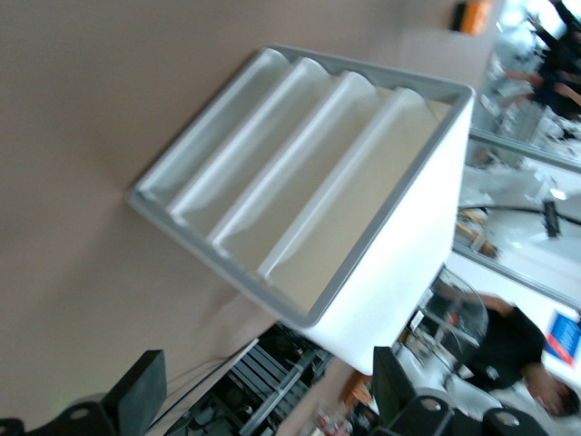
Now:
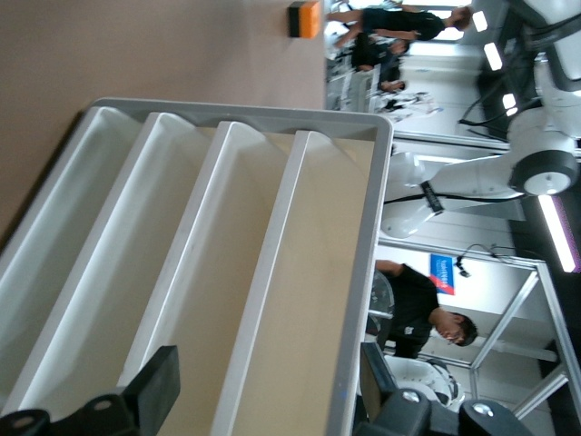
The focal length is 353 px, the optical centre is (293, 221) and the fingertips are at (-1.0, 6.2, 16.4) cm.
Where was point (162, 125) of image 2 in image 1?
[306, 69]
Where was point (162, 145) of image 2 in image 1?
[302, 84]
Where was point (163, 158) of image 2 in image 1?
[299, 93]
